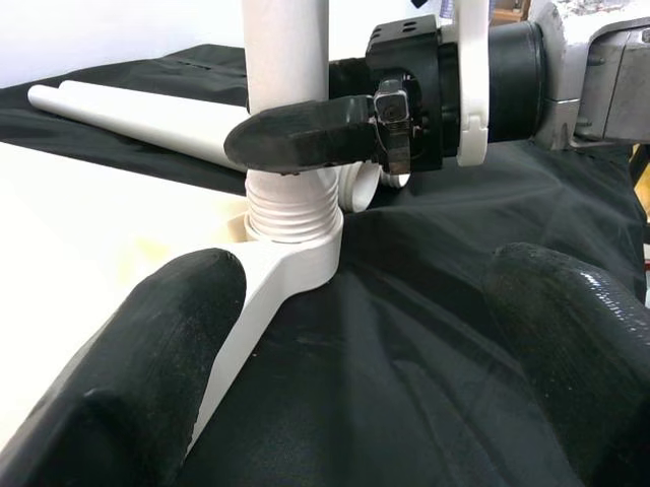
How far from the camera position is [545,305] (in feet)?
0.244

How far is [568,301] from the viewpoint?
6.9 cm

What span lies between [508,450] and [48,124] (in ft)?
1.341

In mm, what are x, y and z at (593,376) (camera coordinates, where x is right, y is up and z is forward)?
(40, -21, 62)

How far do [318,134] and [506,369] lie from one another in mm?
133

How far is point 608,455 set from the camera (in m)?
0.061

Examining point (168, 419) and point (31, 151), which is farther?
point (31, 151)

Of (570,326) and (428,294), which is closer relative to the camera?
(570,326)

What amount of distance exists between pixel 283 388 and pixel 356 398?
0.031 m

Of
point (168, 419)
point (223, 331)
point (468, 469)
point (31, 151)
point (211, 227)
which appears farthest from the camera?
point (31, 151)

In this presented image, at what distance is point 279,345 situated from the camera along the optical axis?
187 millimetres

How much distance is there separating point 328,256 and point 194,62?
0.456m

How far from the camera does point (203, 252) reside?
0.302 ft

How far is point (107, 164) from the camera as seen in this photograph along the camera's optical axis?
29.6 centimetres

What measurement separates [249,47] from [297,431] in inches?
6.07

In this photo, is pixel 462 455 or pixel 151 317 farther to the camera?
pixel 462 455

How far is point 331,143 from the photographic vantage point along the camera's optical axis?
15.0 centimetres

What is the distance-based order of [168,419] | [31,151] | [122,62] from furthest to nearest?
1. [122,62]
2. [31,151]
3. [168,419]

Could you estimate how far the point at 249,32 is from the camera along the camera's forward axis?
0.161 metres

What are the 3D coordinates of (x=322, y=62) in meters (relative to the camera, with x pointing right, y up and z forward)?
(-0.005, 0.073, 0.165)

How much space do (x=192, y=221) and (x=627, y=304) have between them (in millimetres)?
193

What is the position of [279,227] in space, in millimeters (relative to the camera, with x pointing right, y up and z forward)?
(-26, 7, 198)

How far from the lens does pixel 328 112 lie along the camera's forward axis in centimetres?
14.9
